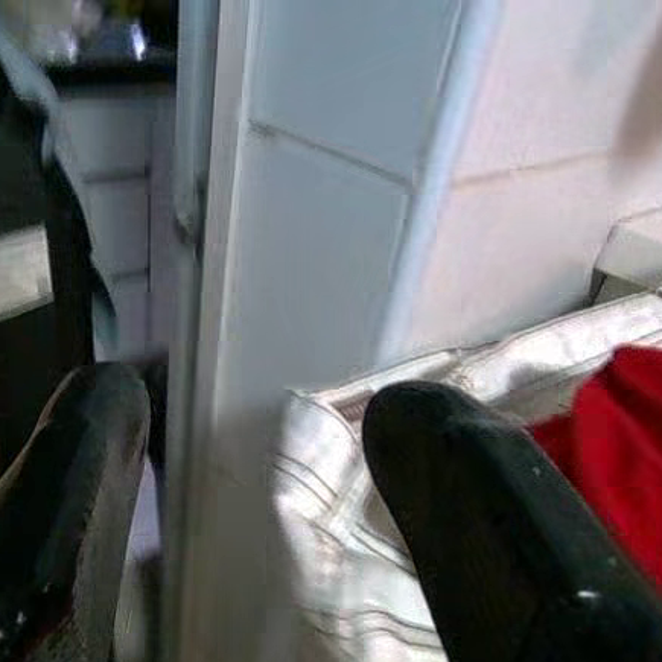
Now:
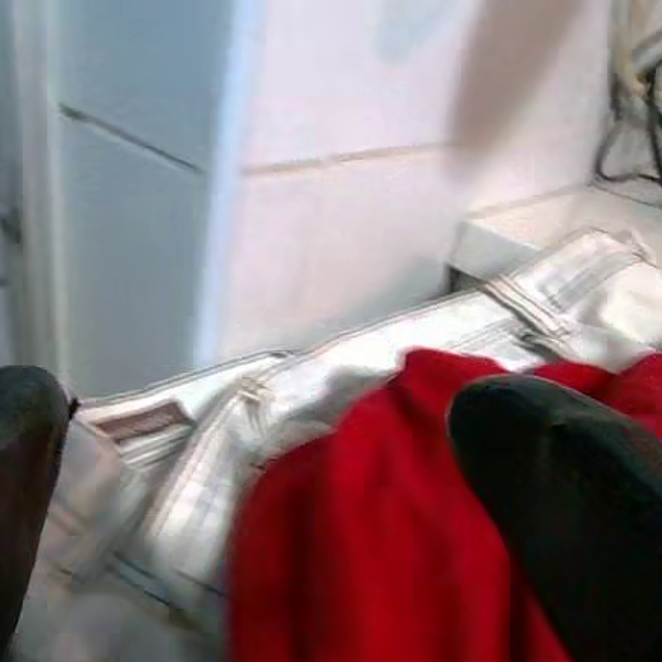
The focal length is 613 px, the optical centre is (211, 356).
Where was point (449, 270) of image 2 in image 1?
[596, 273]
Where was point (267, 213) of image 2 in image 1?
[460, 220]
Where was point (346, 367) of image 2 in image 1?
[526, 362]
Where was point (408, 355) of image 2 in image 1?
[617, 351]
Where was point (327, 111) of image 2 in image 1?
[522, 126]
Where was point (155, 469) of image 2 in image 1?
hidden
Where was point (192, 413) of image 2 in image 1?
hidden
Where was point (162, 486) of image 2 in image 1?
hidden
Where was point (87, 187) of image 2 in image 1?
[274, 197]
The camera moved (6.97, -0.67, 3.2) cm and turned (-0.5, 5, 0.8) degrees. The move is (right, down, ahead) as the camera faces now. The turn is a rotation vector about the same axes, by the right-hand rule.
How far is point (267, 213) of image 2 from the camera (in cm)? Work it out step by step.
Same point in image 1: (460, 220)
Lens distortion: small
Corrected for the turn = (460, 220) rotated by (0.5, -5, -0.8) degrees = (398, 216)
Disparity in x = 398 - 267 = 131 px
Pixels from centre = 398 - 211 = 187 px
Depth = (focal length * move right - pixels from centre * move ahead) / disparity = (613 * 6.97 - 187 * 3.2) / 131 = (4272.61 - 598.4) / 131 = 3674.21 / 131 = 28.0 cm
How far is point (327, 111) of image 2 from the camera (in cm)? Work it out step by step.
Same point in image 1: (522, 126)
Lens distortion: small
Corrected for the turn = (522, 126) rotated by (0.5, -5, -0.8) degrees = (455, 125)
Disparity in x = 455 - 327 = 128 px
Pixels from centre = 455 - 211 = 244 px
Depth = (focal length * move right - pixels from centre * move ahead) / disparity = (613 * 6.97 - 244 * 3.2) / 128 = (4272.61 - 780.8) / 128 = 3491.81 / 128 = 27.3 cm
